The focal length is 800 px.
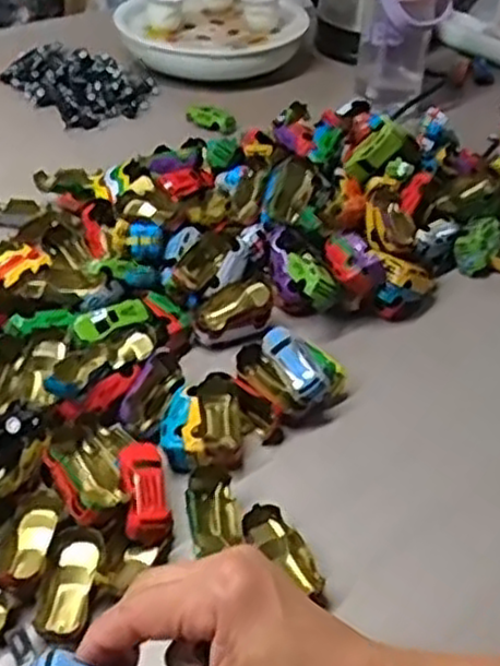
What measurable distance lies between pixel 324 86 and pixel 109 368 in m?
0.548

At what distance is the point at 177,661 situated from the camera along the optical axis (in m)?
0.352

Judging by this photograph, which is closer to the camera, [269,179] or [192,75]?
[269,179]

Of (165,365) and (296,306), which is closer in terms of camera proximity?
(165,365)

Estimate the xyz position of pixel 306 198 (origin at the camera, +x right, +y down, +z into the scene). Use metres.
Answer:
(0.050, -0.121, 0.710)

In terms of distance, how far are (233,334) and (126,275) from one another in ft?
0.351

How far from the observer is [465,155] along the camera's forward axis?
77.2 cm

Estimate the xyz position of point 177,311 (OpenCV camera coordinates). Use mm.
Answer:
(-57, -17, 630)

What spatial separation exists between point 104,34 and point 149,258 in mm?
484

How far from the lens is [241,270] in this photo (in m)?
0.656

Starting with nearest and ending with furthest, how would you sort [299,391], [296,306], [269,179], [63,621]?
[63,621] → [299,391] → [296,306] → [269,179]

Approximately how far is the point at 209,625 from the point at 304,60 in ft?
3.006

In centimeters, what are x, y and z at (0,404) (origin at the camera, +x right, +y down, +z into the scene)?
(-17.6, 5.0, 56.7)

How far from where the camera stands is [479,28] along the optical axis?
41.41 inches

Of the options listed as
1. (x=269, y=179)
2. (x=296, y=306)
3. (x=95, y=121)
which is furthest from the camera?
(x=95, y=121)

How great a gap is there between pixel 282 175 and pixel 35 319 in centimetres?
24.9

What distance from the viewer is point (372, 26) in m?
0.899

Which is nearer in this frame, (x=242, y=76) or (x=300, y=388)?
(x=300, y=388)

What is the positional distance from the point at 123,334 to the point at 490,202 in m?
0.373

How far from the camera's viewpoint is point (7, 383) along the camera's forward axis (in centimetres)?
58.0

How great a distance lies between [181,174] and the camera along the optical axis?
74.1 centimetres

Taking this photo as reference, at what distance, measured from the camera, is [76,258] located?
0.687 meters

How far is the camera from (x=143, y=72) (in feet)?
3.369
